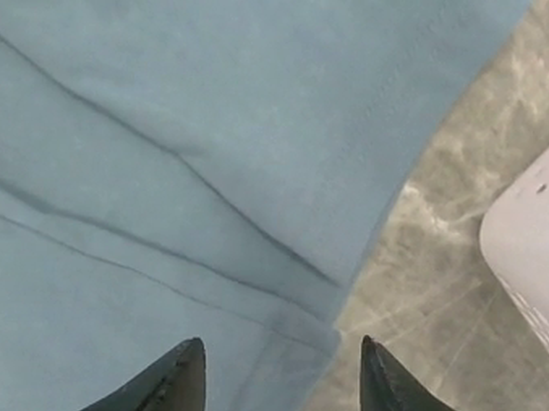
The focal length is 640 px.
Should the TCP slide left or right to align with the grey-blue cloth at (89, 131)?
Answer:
left
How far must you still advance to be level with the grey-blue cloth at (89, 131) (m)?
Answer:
0.070
